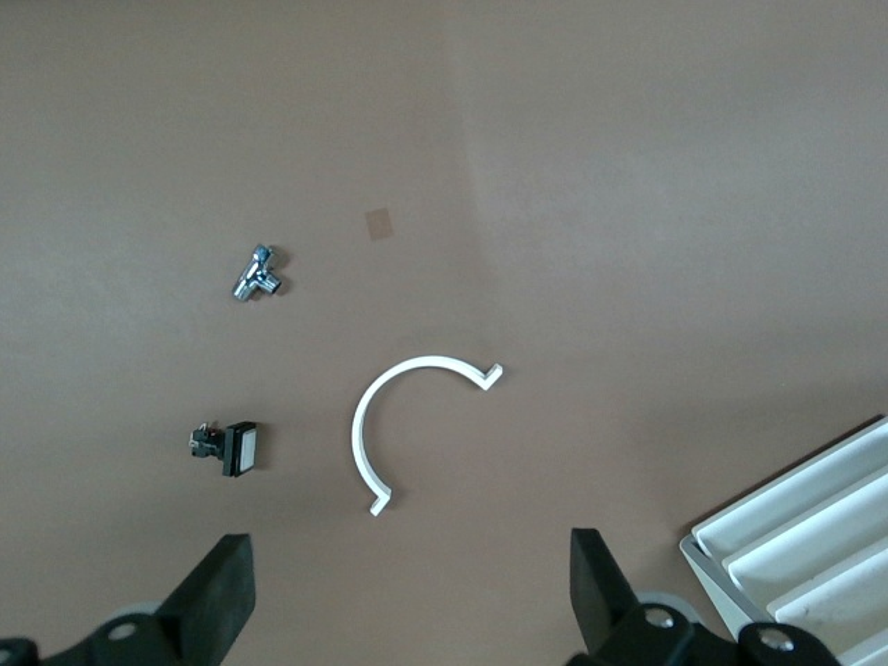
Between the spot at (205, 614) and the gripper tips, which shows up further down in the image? the spot at (205, 614)
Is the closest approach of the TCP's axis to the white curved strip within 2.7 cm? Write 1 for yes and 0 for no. 0
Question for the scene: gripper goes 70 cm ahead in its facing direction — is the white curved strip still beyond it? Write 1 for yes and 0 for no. 0
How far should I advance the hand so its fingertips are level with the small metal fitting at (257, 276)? 38.0 cm
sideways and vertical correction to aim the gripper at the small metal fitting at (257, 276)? left by 18.1 cm and up by 9.1 cm
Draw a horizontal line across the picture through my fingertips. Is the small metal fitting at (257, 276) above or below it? above
